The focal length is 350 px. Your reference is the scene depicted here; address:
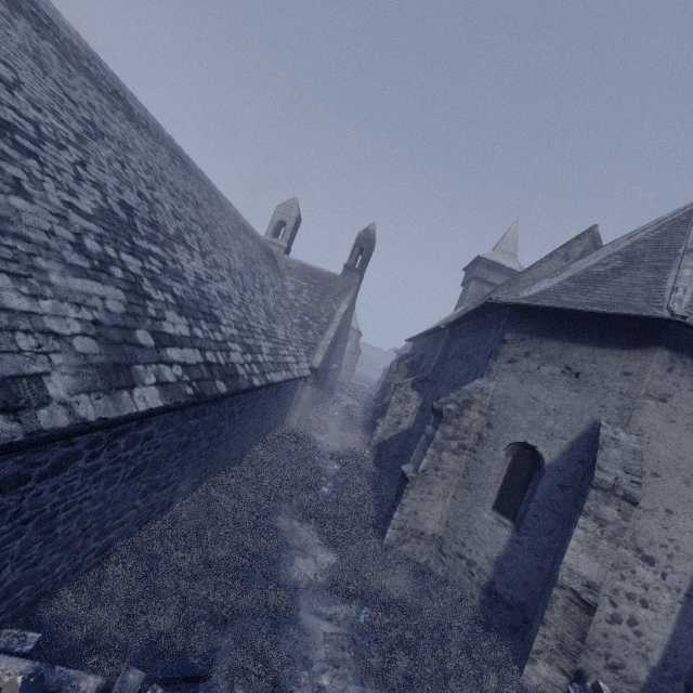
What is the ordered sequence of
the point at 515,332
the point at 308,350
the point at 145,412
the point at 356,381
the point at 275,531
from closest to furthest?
the point at 145,412, the point at 275,531, the point at 515,332, the point at 308,350, the point at 356,381

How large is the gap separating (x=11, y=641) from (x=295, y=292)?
60.7ft

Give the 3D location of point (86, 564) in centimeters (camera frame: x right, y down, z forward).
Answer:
(-361, 303, 481)

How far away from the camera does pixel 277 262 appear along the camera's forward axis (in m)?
23.1

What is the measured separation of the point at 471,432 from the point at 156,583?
290 inches

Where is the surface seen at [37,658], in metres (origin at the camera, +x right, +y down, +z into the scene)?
(-3.31, 3.35, 3.71)

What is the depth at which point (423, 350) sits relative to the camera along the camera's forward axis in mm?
20578

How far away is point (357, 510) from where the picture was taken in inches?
395

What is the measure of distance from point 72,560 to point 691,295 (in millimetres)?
11569

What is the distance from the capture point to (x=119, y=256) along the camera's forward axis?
5.55 meters

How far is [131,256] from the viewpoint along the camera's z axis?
19.3 ft

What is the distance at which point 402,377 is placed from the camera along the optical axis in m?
19.8

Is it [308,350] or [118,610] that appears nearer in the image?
[118,610]

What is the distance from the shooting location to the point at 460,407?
8891mm

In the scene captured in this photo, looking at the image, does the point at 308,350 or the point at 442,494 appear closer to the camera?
the point at 442,494

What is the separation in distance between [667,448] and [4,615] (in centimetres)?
1035

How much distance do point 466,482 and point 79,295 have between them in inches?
352

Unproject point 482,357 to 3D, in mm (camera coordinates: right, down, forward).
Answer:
(4029, 337, 10273)

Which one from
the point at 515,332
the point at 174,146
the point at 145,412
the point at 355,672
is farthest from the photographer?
the point at 174,146

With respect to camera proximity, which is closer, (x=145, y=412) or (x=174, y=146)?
(x=145, y=412)

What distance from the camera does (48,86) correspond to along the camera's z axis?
20.0ft

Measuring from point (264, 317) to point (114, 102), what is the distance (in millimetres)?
7135

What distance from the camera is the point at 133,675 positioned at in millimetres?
3539
